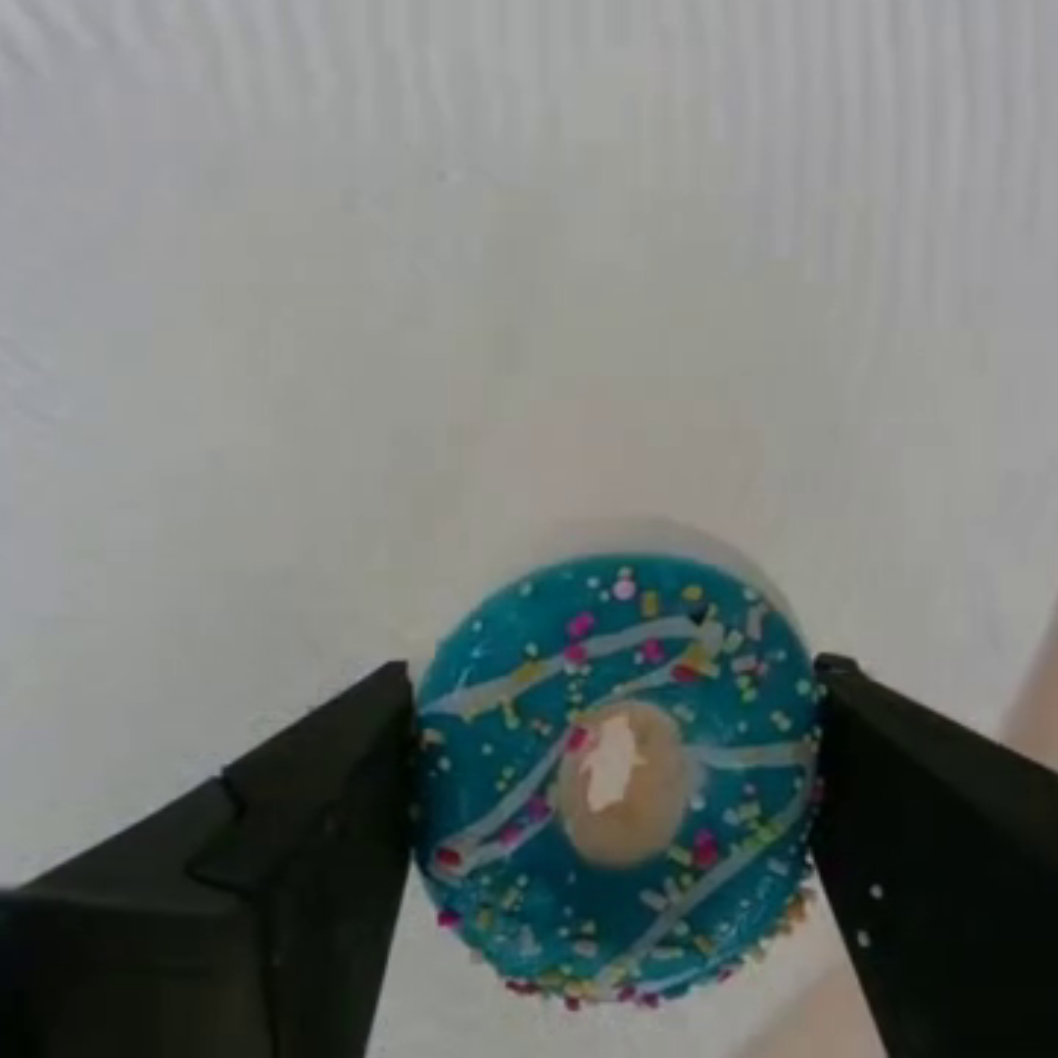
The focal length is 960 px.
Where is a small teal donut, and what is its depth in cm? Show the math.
Pixel: (609, 630)
Opposite edges: (612, 1001), (623, 555)
Apparent size = sqrt((623 - 612)**2 + (1001 - 555)**2) = 446 px
Real size ~ 4.2 cm
Depth = focal length * real size / apparent size = 960 * 4.2 / 446 = 9.0 cm
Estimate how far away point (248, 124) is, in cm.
12.8
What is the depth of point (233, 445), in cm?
13.3
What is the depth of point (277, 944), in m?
0.060
